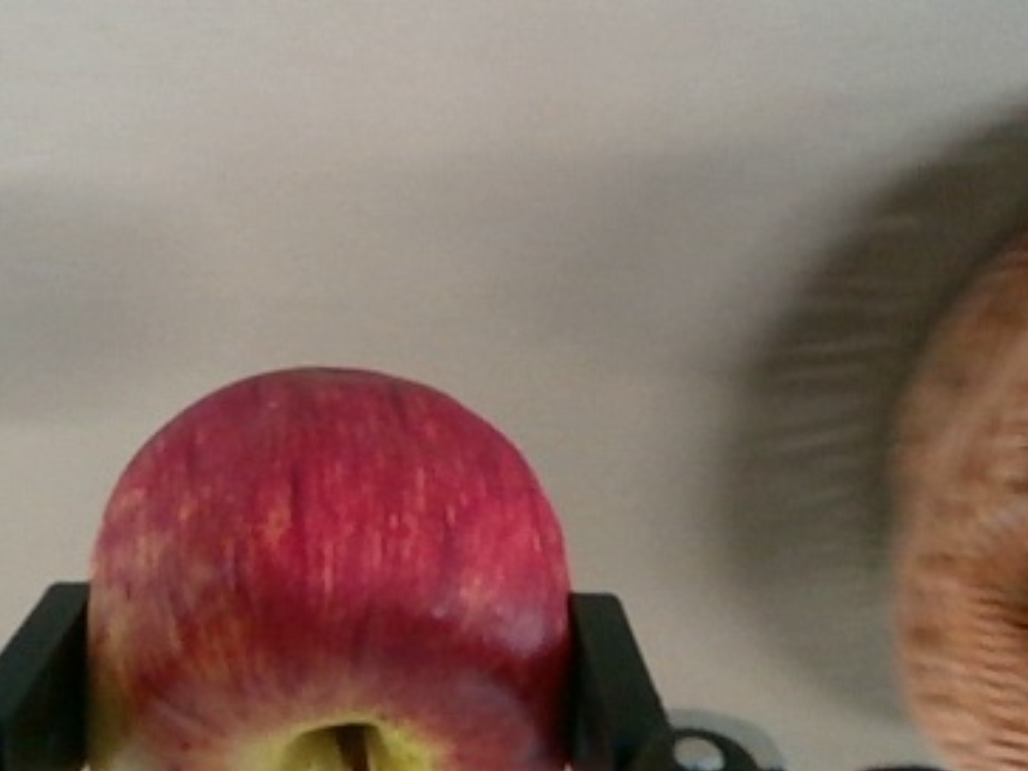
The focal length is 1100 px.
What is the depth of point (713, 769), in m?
0.11
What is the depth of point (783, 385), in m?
0.34
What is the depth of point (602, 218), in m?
0.31
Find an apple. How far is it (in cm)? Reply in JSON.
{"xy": [326, 738], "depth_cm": 14.5}
